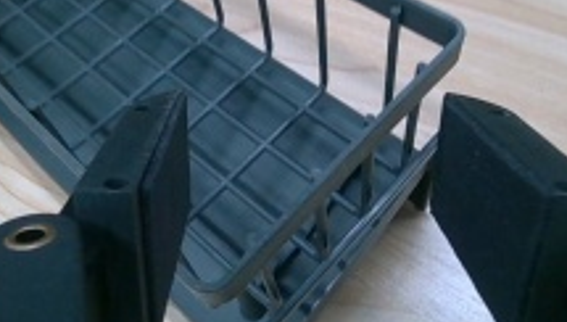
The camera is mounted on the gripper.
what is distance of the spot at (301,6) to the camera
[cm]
29.3 centimetres.

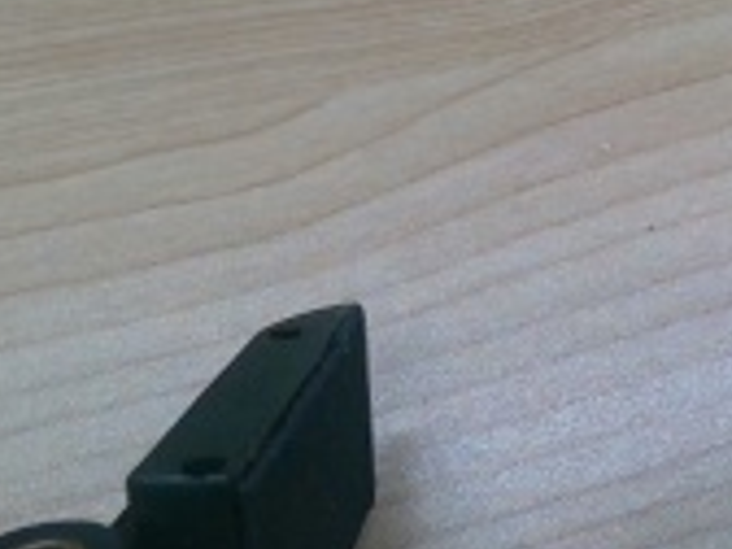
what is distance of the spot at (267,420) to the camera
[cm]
7.4 centimetres.

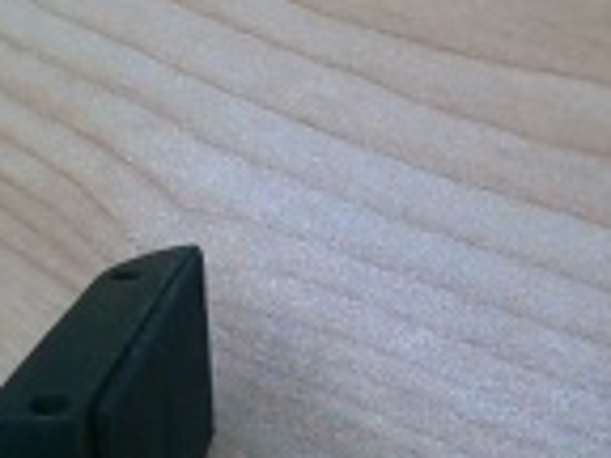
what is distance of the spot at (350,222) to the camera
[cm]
12.0 centimetres.

